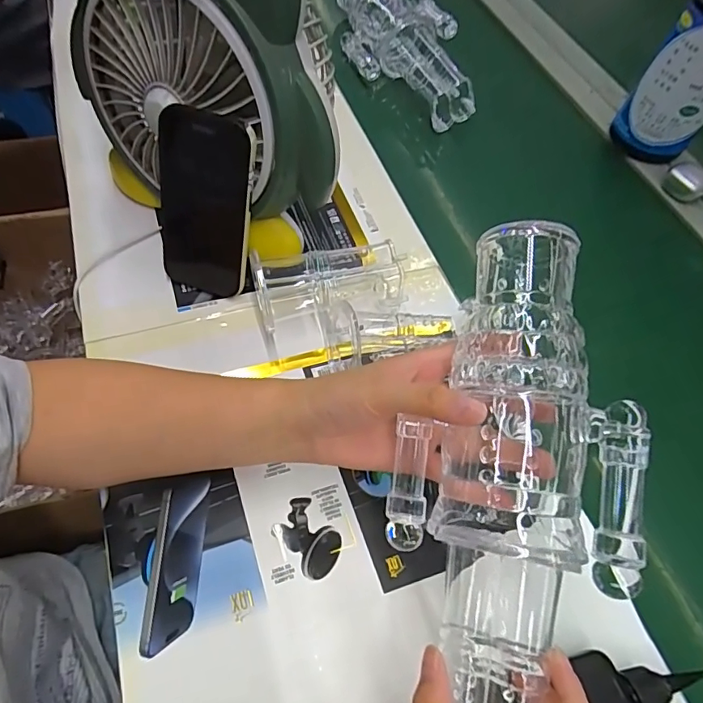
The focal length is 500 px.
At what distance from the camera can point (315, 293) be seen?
16.98 inches

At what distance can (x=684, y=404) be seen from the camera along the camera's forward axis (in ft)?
2.044

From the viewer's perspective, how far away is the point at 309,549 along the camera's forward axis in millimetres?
347

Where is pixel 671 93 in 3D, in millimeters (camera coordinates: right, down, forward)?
(333, -271, 562)

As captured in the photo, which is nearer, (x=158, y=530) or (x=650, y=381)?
(x=158, y=530)

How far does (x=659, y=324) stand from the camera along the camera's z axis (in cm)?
60.5

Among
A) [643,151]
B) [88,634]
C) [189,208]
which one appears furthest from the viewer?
[643,151]

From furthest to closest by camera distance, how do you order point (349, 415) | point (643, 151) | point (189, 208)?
point (643, 151), point (189, 208), point (349, 415)

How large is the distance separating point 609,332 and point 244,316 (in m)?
0.453

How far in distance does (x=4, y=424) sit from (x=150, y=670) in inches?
6.99

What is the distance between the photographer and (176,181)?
21.28 inches

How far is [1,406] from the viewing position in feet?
0.958

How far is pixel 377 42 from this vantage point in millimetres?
664

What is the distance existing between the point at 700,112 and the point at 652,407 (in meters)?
0.332

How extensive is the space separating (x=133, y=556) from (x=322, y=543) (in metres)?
0.132

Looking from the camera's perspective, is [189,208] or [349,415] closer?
[349,415]

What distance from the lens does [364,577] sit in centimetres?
34.3

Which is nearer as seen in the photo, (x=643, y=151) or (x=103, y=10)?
(x=103, y=10)

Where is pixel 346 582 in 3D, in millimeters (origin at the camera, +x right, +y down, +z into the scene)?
(-5, 159, 339)

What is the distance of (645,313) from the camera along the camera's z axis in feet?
2.004

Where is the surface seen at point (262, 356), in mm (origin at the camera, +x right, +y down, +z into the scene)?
(-78, 5, 423)

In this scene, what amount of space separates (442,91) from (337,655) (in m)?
0.576
